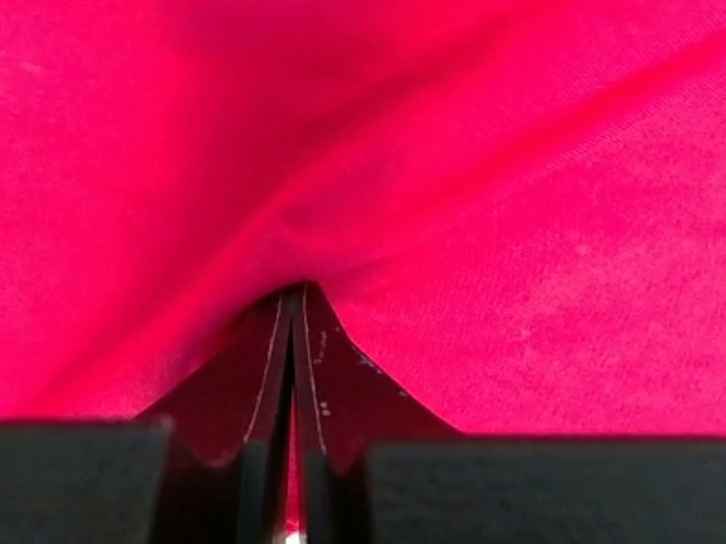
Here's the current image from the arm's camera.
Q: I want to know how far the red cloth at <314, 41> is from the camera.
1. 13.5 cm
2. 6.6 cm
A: 1
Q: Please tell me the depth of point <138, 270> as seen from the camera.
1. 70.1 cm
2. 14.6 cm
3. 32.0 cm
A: 2
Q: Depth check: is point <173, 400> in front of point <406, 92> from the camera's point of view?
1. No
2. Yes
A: 2
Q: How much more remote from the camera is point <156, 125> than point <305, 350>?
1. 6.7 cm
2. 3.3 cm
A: 2
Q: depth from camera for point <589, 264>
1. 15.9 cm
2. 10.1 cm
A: 1
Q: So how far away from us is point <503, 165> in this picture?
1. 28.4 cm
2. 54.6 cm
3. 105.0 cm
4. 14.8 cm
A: 4
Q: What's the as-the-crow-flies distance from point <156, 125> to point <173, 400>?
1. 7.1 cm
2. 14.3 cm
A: 1
